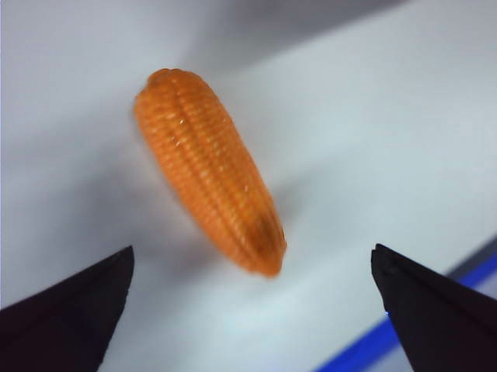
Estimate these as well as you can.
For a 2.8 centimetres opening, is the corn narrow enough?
No

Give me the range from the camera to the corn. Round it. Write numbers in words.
Nineteen centimetres

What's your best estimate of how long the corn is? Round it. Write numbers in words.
Fourteen centimetres

